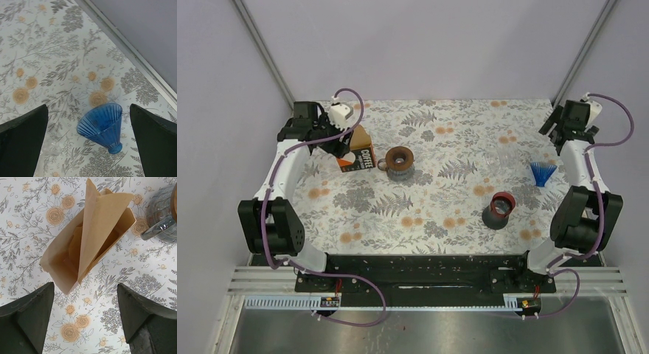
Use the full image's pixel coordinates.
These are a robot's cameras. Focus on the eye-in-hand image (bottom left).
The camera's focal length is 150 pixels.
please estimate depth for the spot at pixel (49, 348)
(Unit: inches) 13.6 inches
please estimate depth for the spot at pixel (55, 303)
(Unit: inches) 13.2 inches
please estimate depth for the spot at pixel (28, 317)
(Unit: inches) 3.3 inches
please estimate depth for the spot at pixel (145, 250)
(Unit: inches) 12.0 inches
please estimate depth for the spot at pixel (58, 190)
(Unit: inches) 12.4 inches
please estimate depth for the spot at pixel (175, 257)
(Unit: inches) 11.8 inches
